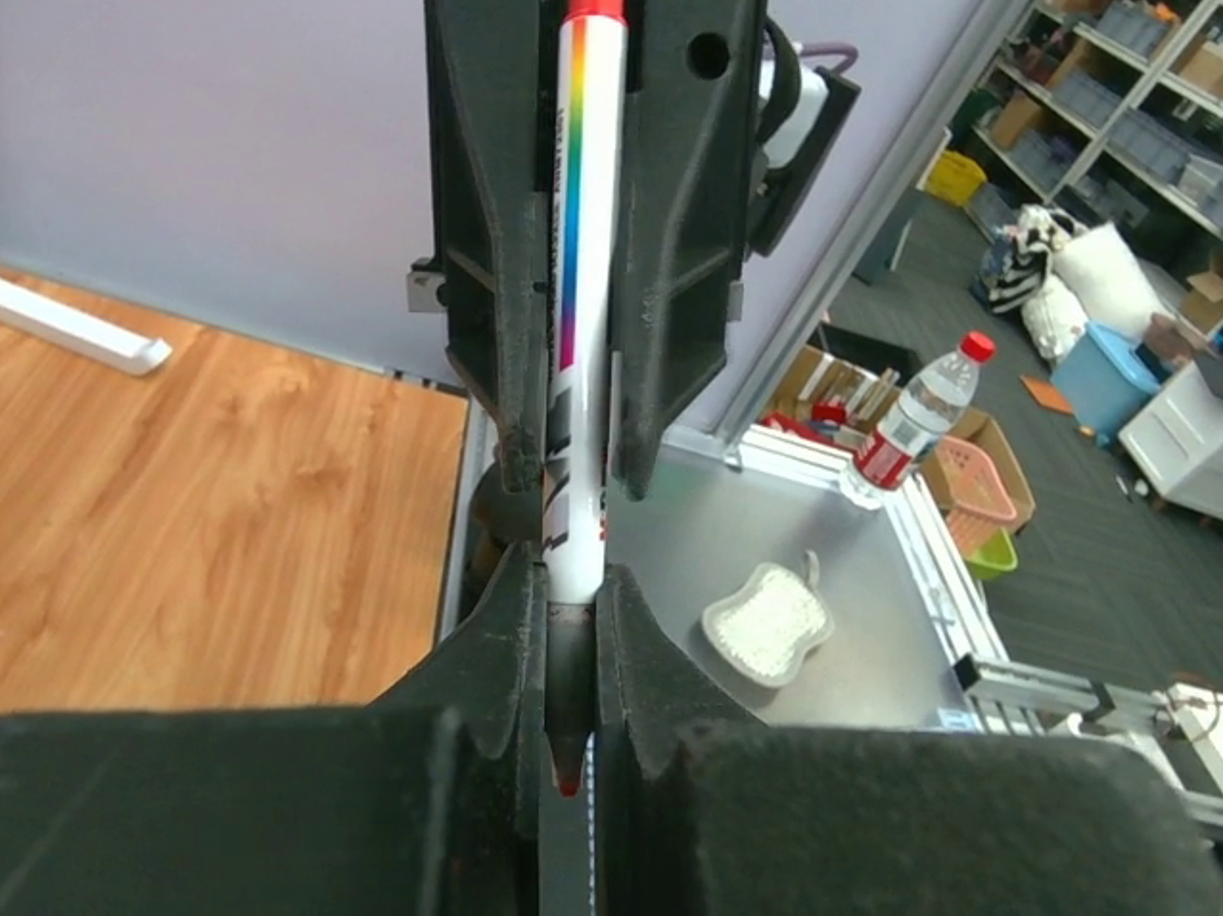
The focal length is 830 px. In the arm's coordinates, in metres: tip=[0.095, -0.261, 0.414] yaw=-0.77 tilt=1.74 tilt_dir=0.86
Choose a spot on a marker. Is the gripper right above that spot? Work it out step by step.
Marker: pixel (593, 39)
Going straight down, the gripper lands at: (572, 567)
Gap right in the picture ≈ -0.022 m, after correcting for the viewing angle (in raw pixels, the point is right of the landing spot)
Gap up in the picture ≈ 0.039 m
Picture right, in the arm's axes = (cos(yaw), sin(yaw)) = (cos(-0.77), sin(-0.77)) = (0.718, -0.696)
Picture up, in the arm's axes = (-sin(yaw), cos(yaw)) = (0.696, 0.718)
Move = gap right × picture right + gap up × picture up = -0.022 × (0.718, -0.696) + 0.039 × (0.696, 0.718) = (0.011, 0.043) m
New position = tip + move = (0.095, -0.261) + (0.011, 0.043) = (0.106, -0.218) m
Distance to move = √(0.011² + 0.043²) = 0.044 m
Lined up (within 0.02 m)? 0.044 ≥ 0.02, so no
